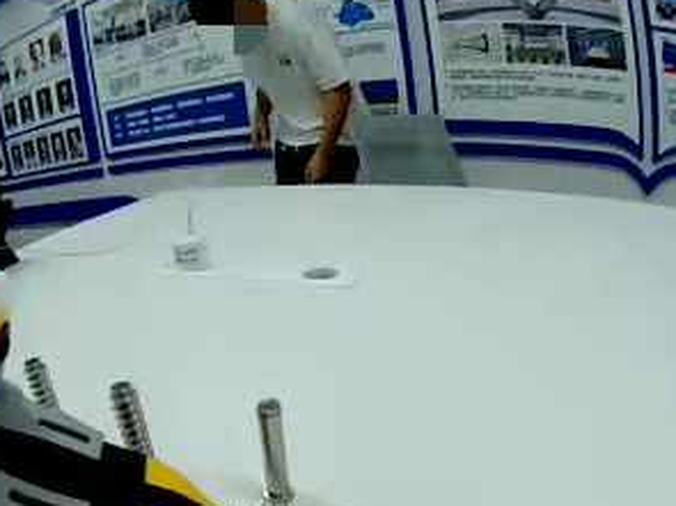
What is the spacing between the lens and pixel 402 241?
660 mm

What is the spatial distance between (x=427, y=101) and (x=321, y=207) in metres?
1.409

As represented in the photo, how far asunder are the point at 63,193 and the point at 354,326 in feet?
11.092

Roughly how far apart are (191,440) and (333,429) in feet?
0.290

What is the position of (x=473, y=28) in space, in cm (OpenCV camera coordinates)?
(63.2, -98.4, 190.8)

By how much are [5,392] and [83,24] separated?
10.364ft

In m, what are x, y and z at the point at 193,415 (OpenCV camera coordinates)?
(-0.094, 0.108, 0.295)

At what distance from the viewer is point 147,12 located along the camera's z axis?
7.801 feet

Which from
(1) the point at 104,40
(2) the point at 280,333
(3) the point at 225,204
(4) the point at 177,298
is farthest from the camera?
(1) the point at 104,40

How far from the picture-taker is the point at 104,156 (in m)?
2.838

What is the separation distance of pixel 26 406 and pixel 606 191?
2.258 meters

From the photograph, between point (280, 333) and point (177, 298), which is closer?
point (280, 333)

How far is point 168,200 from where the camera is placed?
1131 millimetres

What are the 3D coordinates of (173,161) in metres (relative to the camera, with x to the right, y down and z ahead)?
(-0.944, -0.556, 2.677)

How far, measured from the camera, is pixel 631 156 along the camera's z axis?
1840mm

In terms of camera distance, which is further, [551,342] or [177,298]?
[177,298]

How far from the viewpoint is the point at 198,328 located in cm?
42.5

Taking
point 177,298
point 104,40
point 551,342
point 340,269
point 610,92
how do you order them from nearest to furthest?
point 551,342 < point 177,298 < point 340,269 < point 610,92 < point 104,40

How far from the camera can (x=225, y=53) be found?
2335 mm

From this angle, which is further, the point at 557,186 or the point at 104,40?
the point at 104,40

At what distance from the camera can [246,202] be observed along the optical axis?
39.93 inches

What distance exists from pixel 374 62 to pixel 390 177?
2.991 feet

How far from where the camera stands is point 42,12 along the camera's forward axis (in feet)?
8.521
